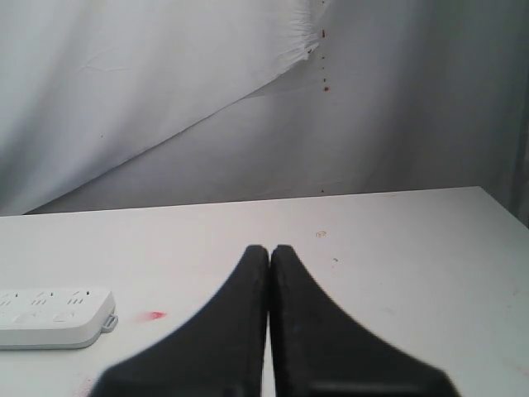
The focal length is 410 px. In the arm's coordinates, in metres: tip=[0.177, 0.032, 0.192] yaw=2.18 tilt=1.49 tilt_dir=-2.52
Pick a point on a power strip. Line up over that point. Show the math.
Power strip: pixel (52, 318)
Spot straight below the gripper: below the picture
Gap right in the picture ~ -0.230 m
Gap up in the picture ~ 0.223 m
Picture right, in the arm's axes = (cos(yaw), sin(yaw)) = (cos(2.18), sin(2.18)) = (-0.572, 0.820)
Picture up, in the arm's axes = (-sin(yaw), cos(yaw)) = (-0.820, -0.572)
Move = gap right * picture right + gap up * picture up = -0.230 * (-0.572, 0.820) + 0.223 * (-0.820, -0.572) = (-0.051, -0.316) m
Target = tip + move = (0.177, 0.032) + (-0.051, -0.316) = (0.126, -0.284) m
Length of the move = sqrt((-0.051)**2 + (-0.316)**2) = 0.320 m
Already lined up (within 0.02 m)? 0.320 >= 0.02, so no
